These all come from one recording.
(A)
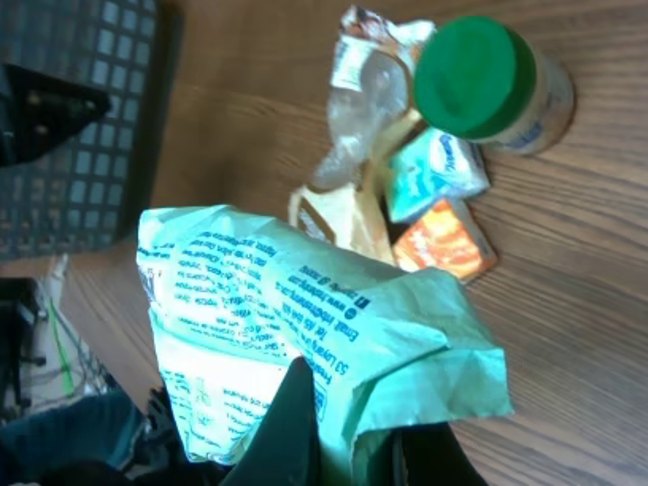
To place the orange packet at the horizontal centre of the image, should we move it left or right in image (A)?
left
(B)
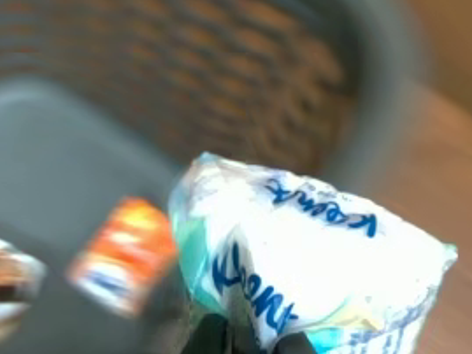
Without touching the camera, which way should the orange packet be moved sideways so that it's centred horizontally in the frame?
right
